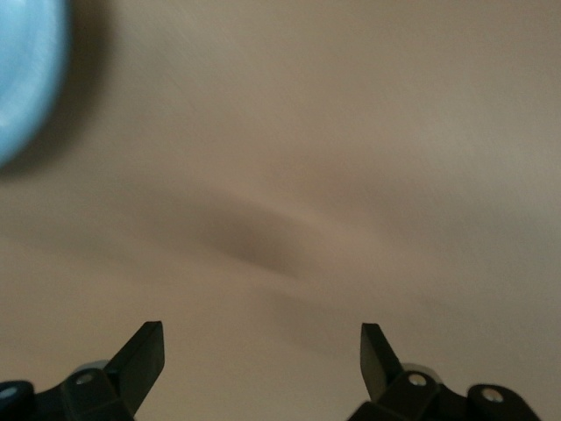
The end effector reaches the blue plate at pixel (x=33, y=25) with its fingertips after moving 11.4 cm left, 15.5 cm up and 1.8 cm forward.
